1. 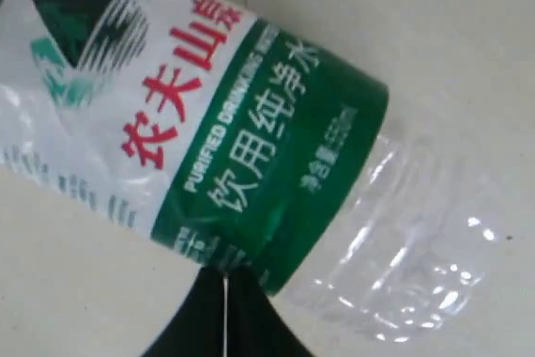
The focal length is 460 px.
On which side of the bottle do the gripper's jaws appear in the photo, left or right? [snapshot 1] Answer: right
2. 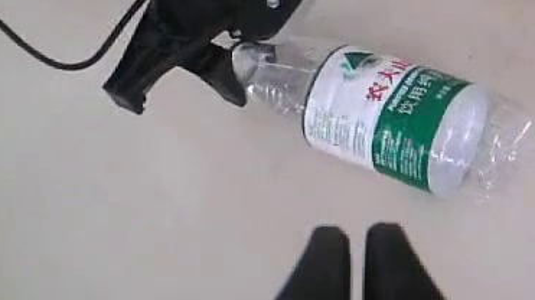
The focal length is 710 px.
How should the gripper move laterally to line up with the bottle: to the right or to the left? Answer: right
